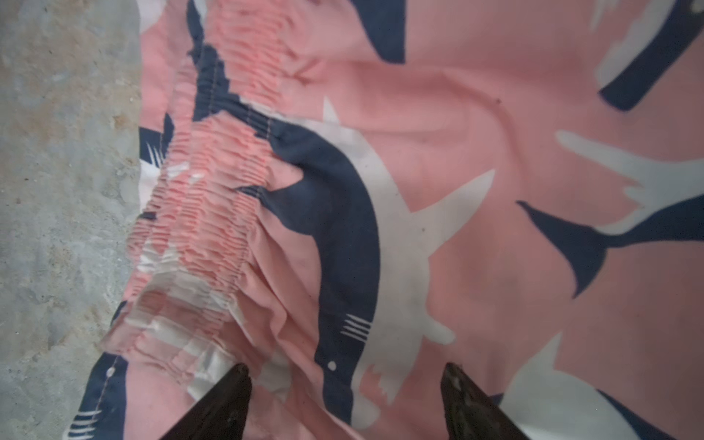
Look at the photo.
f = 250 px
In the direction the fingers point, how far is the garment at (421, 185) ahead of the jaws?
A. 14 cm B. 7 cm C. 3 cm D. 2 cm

C.

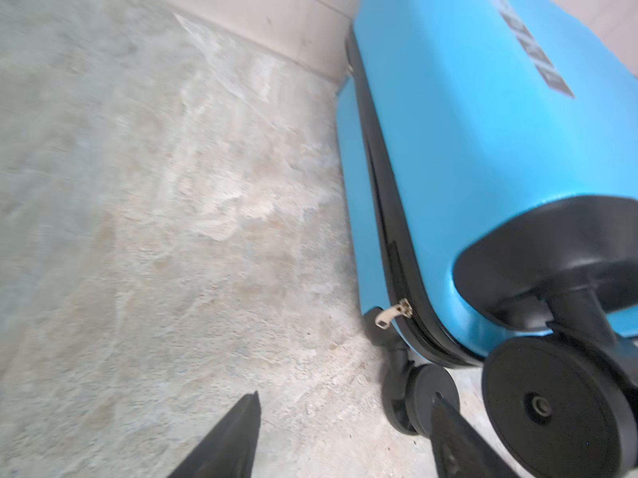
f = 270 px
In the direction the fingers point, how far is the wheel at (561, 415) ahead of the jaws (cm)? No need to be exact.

1 cm.

